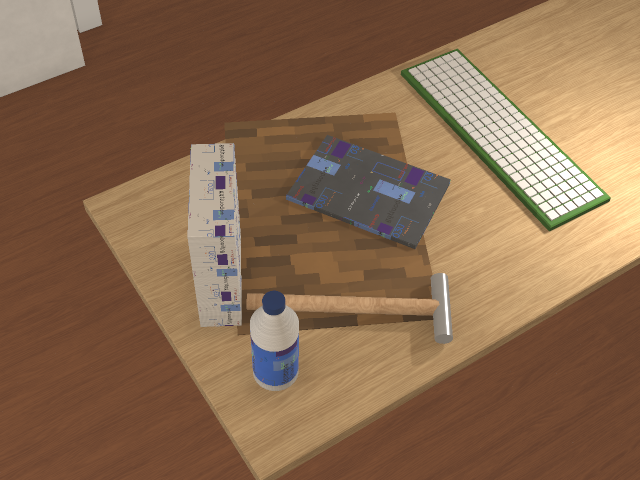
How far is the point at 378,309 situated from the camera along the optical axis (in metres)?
1.355

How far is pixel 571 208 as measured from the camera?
4.895 feet

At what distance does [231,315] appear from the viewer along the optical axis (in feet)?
4.367

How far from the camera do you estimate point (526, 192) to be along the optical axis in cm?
151.1

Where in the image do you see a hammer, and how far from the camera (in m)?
(379, 305), 1.354 m

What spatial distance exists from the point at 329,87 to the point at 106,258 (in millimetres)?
870

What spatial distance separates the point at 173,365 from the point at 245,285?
0.801m

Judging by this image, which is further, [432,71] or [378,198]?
[432,71]

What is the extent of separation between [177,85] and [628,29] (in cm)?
138.8

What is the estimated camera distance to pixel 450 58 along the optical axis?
1715mm

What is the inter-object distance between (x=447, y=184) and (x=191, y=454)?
0.887 metres

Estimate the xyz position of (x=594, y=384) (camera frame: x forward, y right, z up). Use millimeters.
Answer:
(2129, 643, -338)

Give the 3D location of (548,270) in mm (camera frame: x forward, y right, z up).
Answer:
(1434, 360, -48)

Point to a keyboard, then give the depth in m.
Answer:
(506, 139), 1.586 m

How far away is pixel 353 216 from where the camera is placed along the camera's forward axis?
1.478 m

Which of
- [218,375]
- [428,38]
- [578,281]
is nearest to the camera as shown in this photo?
[218,375]

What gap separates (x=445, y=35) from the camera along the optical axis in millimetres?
2899

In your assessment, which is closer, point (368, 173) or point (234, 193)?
point (234, 193)

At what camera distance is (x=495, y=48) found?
1.762 m
